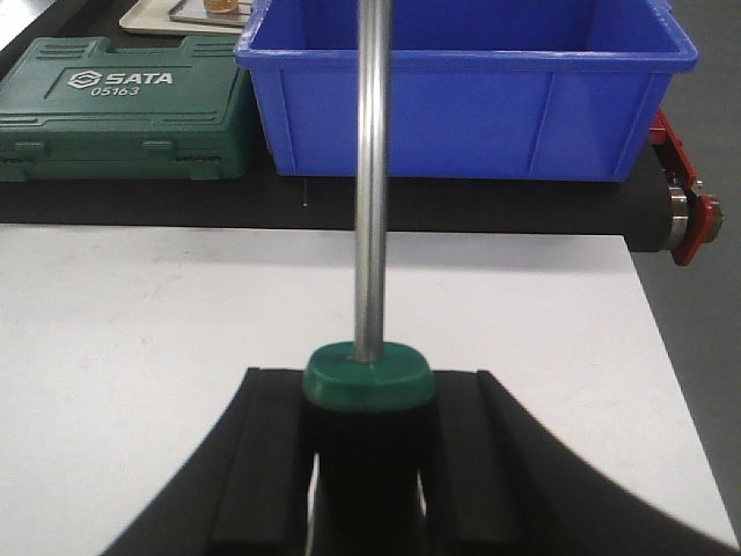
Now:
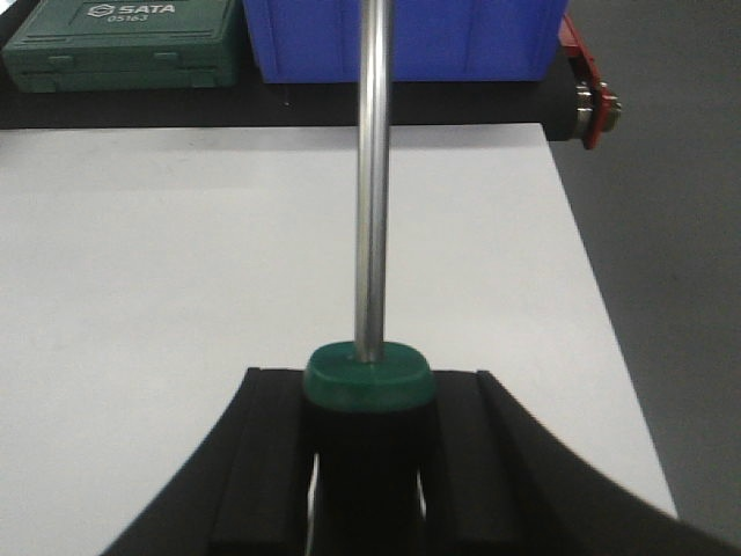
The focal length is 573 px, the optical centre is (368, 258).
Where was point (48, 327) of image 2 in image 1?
out of view
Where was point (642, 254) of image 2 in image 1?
[701, 327]
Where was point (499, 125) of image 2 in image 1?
[570, 236]
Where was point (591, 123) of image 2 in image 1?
[686, 234]
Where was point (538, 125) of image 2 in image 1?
[620, 238]
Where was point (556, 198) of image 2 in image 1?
[654, 356]
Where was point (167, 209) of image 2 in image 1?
[149, 352]
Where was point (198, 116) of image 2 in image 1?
[197, 214]
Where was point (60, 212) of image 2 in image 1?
[15, 354]
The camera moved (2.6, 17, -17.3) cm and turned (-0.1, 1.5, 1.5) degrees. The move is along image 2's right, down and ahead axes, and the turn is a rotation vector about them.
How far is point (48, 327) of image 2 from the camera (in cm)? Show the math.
In image 1: out of view, so can't triangulate
Depth by eye ~ 63.9 cm
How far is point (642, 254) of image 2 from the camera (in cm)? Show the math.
In image 1: (701, 327)
Lens distortion: small
Without the rotation = (701, 327) rotated by (0.1, -1.5, -1.5) degrees = (683, 317)
Shift in y = 317 - 254 = 63 px
Pixels from centre = 317 - 258 = 59 px
Depth = (focal length * move down - pixels from centre * move ahead) / shift = (573 * 17 - 59 * (-17.3)) / 63 = (9741 - (-1020.7)) / 63 = 10761.7 / 63 = 170.8 cm
